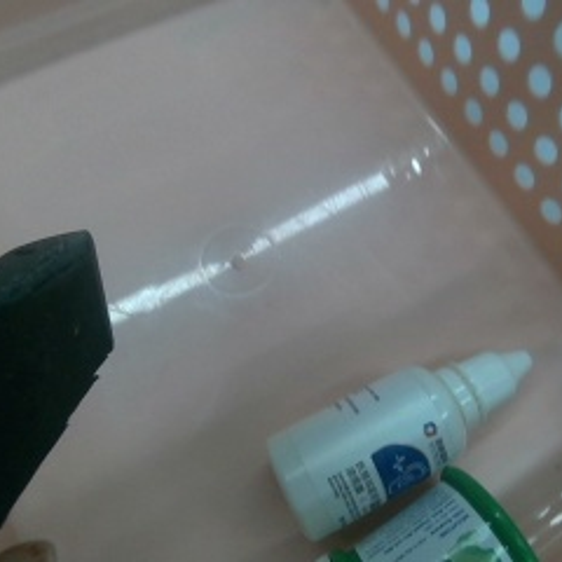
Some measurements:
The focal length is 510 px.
Query: I'd like to know the width of the white dropper bottle at (x=382, y=439). Answer in inches.
Result: 1.2 inches wide.
Query: How far does the white cap at (x=483, y=380) lie from the point of view of this shot? Answer in inches.
Result: Around 5.8 inches.
